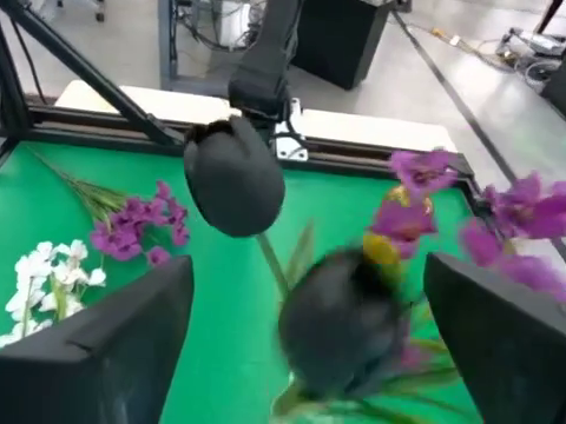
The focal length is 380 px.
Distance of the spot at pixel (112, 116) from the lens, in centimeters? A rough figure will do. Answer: 61
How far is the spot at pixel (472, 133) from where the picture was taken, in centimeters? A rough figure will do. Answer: 257
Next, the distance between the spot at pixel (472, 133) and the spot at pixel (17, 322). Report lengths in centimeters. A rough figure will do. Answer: 274
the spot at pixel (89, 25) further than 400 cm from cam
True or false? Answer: false
